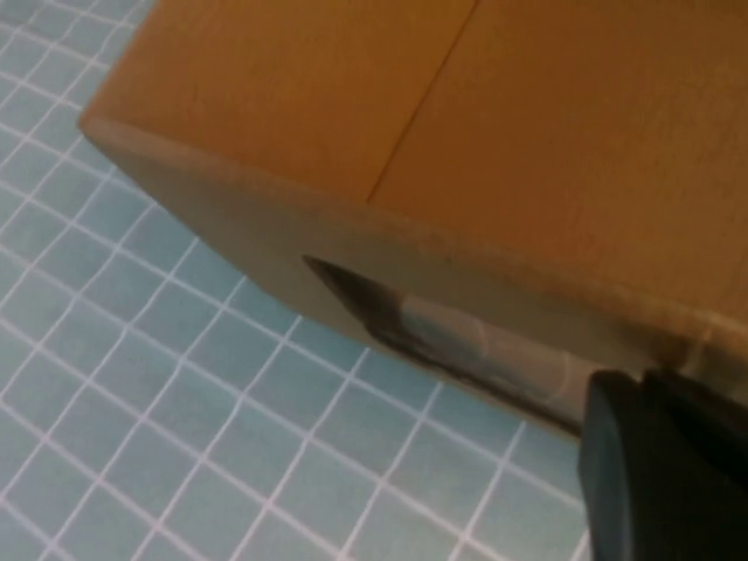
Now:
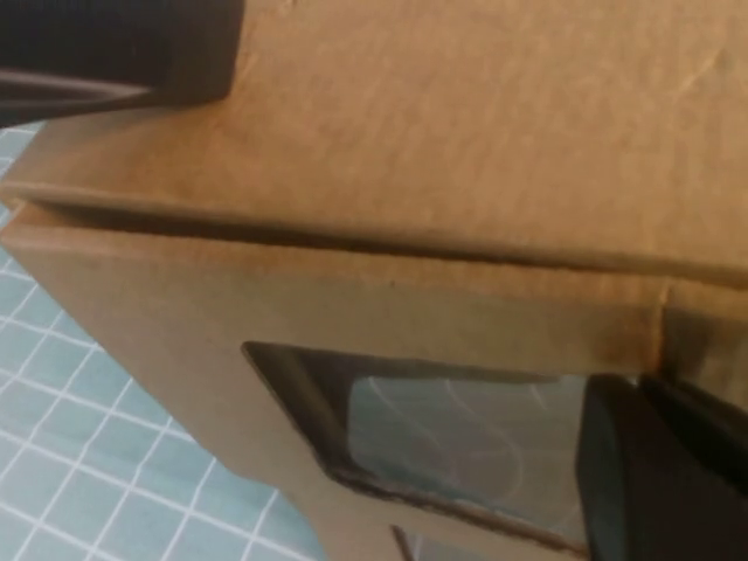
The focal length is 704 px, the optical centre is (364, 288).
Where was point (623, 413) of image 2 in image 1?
on the gripper
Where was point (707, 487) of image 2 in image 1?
on the gripper
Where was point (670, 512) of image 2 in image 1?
on the gripper
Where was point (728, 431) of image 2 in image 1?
on the gripper
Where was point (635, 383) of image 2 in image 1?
on the gripper
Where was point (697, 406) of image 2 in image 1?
on the gripper
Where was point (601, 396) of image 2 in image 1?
on the gripper
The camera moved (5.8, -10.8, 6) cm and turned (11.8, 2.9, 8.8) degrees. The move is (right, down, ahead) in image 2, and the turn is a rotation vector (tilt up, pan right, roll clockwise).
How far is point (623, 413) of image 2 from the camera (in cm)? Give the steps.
In image 1: it moves with the camera, so can't triangulate
Depth by eye ≈ 9.1 cm
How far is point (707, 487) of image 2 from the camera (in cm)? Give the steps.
In image 1: it moves with the camera, so can't triangulate
Depth by eye ≈ 5.9 cm
